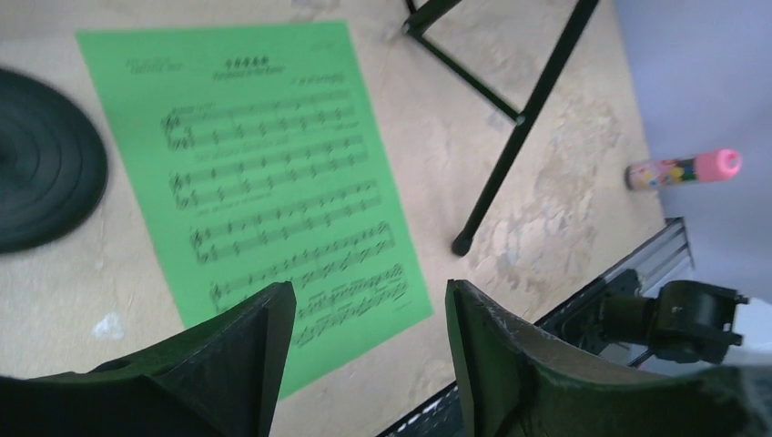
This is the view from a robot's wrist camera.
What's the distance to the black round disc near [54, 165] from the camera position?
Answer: 235 mm
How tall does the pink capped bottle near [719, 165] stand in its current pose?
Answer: 129 mm
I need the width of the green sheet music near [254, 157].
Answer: 207 mm
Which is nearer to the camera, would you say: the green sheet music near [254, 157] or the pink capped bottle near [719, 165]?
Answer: The green sheet music
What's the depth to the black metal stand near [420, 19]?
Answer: 366 mm
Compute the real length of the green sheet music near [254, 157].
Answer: 295 mm
